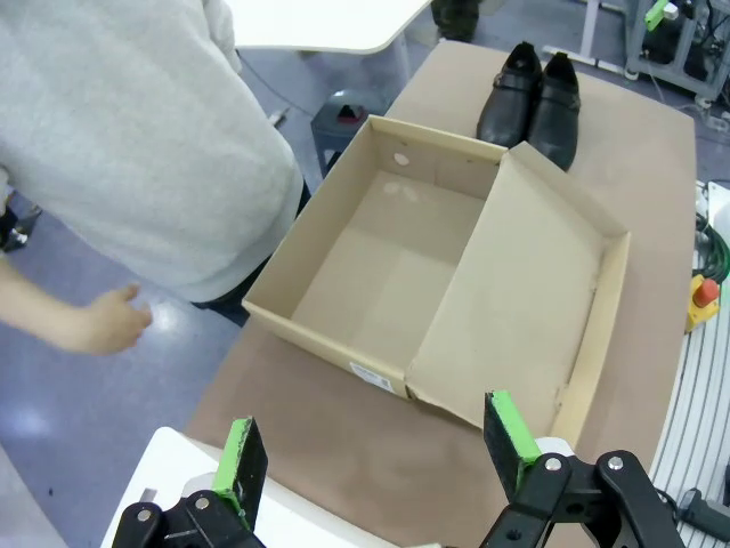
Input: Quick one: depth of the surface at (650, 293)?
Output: 50.3 cm.
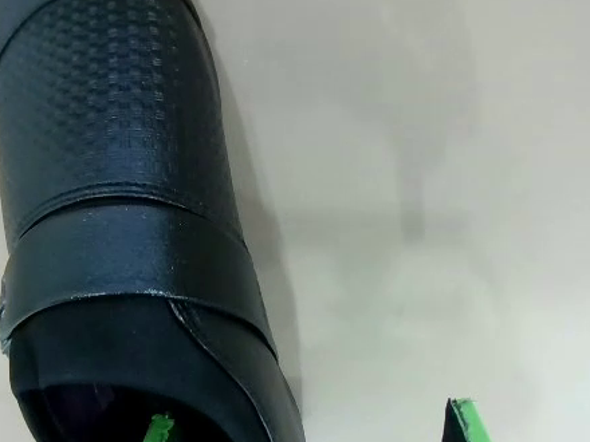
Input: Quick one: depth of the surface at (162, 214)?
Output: 10.8 cm.
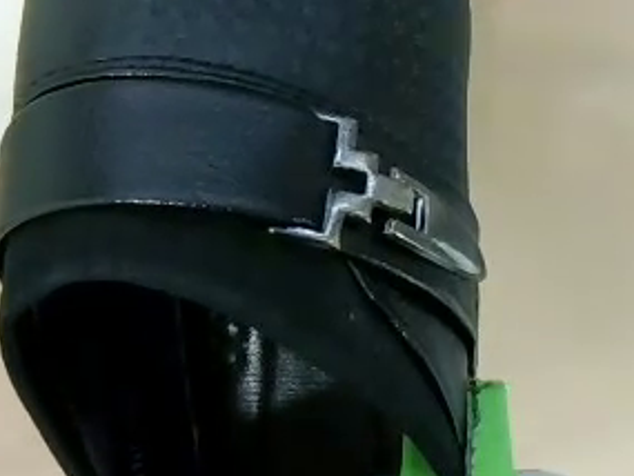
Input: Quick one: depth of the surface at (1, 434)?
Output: 49.6 cm.
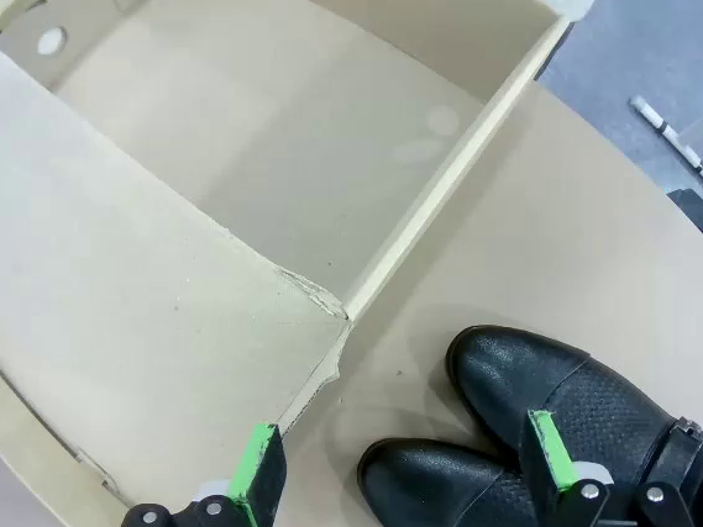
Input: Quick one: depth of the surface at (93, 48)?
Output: 31.4 cm.
